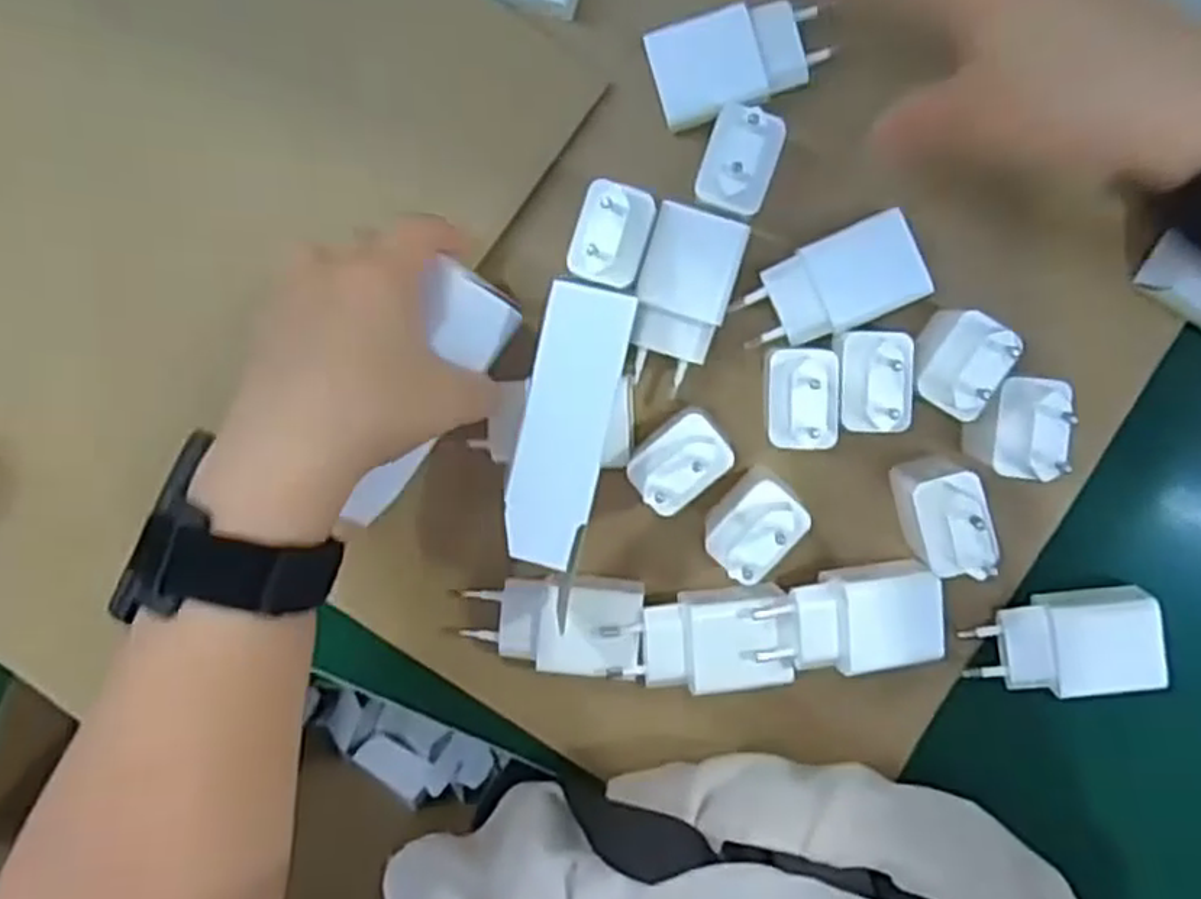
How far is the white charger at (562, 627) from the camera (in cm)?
41.2
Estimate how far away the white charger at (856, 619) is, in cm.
39.4
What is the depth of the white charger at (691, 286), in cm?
39.6
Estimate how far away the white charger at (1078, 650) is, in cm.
39.6
